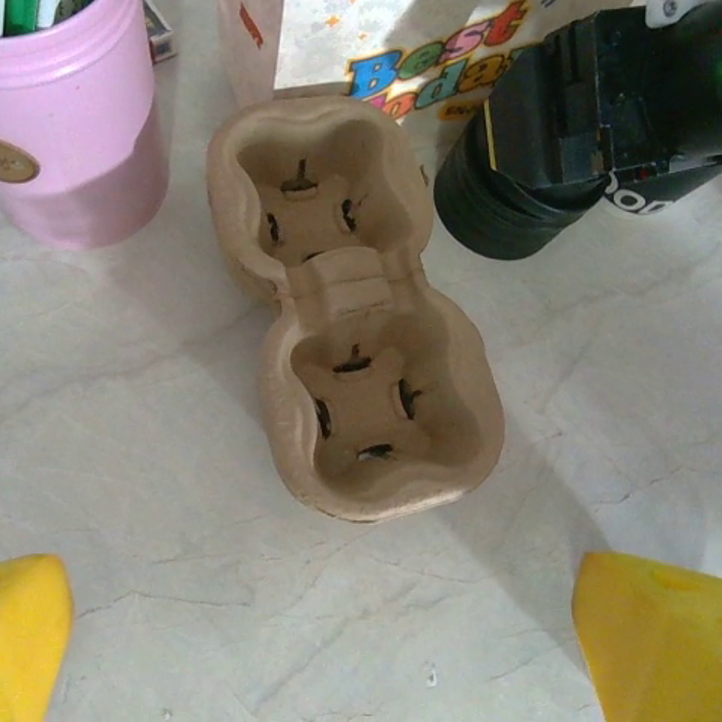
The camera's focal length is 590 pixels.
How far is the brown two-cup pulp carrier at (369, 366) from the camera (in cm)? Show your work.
Real span ≈ 21.5 cm
Edges: (294, 99), (410, 511)
Span in the image = √((410 − 294)² + (511 − 99)²) = 428 px
Distance from the camera = focal length × real span ÷ span in the image = 590 × 21.5 ÷ 428 = 29.6 cm
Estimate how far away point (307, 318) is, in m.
0.280
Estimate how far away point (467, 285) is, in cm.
38.3
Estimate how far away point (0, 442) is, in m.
0.314
